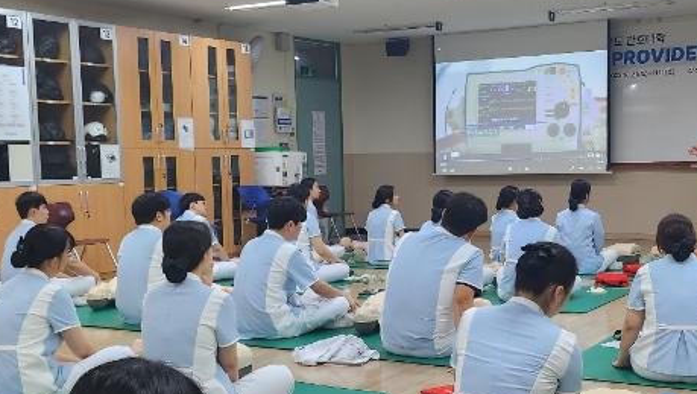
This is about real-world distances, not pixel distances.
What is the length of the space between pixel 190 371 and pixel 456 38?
1009 centimetres

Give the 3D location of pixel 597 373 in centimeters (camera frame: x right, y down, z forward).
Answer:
(131, 92, 488)

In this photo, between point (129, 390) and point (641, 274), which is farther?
point (641, 274)

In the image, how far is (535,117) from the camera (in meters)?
12.7

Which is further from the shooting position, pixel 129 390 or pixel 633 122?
pixel 633 122

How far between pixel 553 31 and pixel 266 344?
789cm

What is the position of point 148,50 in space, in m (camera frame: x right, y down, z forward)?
(-2.05, -1.49, 9.98)

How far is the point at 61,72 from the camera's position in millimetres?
9329

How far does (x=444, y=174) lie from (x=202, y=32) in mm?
4036

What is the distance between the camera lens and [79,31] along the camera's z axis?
30.8 ft

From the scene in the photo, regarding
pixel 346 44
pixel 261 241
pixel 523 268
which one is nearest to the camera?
pixel 523 268

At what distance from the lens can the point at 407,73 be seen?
14.0 metres

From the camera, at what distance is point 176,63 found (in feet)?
33.8

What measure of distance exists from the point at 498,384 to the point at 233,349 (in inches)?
55.7

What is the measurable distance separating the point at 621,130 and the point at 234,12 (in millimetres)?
5110

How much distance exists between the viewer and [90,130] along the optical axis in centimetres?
942

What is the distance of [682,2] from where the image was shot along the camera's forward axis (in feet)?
34.9

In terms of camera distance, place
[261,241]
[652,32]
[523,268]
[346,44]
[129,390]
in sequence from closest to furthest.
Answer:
[129,390] < [523,268] < [261,241] < [652,32] < [346,44]

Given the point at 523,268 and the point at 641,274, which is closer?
the point at 523,268

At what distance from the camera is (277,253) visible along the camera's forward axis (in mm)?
5794

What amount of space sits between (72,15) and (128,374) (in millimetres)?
9240

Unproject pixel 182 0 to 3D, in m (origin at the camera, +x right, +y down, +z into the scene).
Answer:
(-1.73, -2.04, 10.20)

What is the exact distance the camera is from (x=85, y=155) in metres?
9.34
